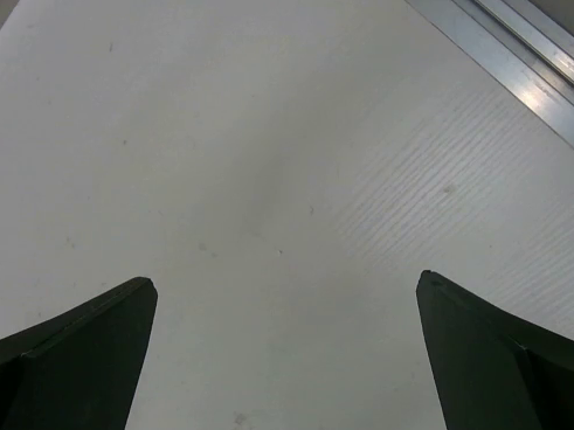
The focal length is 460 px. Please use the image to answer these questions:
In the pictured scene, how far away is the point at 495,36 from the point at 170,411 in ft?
1.15

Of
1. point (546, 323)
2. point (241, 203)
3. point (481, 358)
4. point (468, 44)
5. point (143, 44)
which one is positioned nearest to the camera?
point (481, 358)

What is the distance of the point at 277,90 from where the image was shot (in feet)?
1.10

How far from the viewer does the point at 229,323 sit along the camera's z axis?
339 millimetres

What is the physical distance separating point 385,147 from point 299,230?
80 millimetres

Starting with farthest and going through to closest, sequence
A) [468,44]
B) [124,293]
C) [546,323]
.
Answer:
[468,44]
[546,323]
[124,293]

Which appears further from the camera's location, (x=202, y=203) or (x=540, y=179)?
(x=202, y=203)

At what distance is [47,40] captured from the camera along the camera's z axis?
45.1cm

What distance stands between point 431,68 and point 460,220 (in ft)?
0.32

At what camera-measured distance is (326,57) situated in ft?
1.05

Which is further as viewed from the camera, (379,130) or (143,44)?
(143,44)

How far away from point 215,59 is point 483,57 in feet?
0.64

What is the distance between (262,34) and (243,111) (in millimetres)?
59

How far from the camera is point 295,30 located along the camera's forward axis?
0.33m

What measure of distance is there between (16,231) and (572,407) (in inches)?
19.30

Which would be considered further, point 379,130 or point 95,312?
point 379,130

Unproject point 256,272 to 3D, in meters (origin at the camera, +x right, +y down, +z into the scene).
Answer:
(-0.022, 0.042, 0.332)

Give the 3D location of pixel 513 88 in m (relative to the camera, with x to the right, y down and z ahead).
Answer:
(0.136, -0.076, 0.272)

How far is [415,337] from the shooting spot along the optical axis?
28.1 centimetres

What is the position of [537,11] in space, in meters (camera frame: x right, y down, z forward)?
(0.151, -0.123, 0.273)

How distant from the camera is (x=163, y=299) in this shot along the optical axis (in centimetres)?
36.7

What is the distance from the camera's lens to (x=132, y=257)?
38.3cm

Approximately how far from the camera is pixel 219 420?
336 mm
